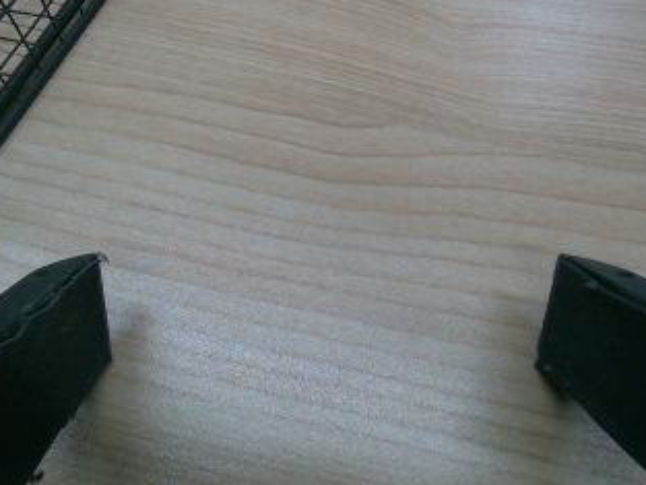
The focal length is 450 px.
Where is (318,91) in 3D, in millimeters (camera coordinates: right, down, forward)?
(-1, -44, 130)

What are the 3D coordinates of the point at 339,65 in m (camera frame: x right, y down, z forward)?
(0.005, -0.053, 0.135)

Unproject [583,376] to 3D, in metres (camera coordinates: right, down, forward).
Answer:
(0.043, 0.022, 0.079)

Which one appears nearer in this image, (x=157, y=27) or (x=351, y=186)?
(x=351, y=186)

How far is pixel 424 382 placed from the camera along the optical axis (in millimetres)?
96

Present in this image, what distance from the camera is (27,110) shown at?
0.391 feet

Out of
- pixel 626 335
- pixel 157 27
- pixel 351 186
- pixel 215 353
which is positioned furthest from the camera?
pixel 157 27

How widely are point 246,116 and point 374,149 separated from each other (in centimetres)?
3.7

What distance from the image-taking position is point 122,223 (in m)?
0.106

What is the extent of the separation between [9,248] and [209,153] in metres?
0.054

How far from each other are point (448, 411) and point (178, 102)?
0.104 m

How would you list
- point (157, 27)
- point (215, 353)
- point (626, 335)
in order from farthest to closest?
point (157, 27), point (215, 353), point (626, 335)

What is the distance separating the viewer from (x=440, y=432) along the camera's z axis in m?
0.092

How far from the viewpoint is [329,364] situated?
9.6cm

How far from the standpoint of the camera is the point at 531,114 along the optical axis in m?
0.131

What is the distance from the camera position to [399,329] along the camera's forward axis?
0.329 feet

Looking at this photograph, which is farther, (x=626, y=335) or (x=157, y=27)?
(x=157, y=27)

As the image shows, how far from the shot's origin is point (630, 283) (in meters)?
0.073

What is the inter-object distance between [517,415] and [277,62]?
0.111 m

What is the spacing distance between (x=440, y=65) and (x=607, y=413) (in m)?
0.103

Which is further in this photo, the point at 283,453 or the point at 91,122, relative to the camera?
the point at 91,122

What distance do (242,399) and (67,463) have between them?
0.036m

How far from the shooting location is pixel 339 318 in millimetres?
100
